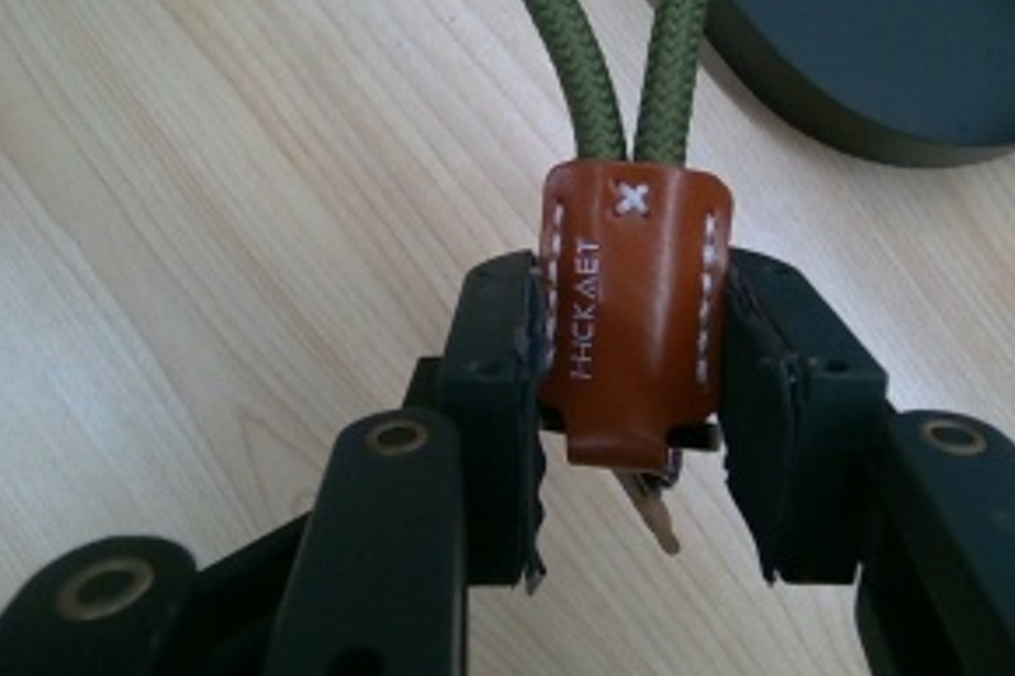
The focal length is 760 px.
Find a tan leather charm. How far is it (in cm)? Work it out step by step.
Position in the image: (631, 257)
Edge pixels: (619, 466), (640, 165)
Span in the image = sqrt((640 - 619)^2 + (466 - 165)^2) = 302 px
Actual span: about 3.7 cm
Distance = focal length * actual span / span in the image = 760 * 3.7 / 302 = 9.3 cm
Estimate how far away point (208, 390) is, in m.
0.225
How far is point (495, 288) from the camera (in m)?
0.093
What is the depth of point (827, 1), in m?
0.243
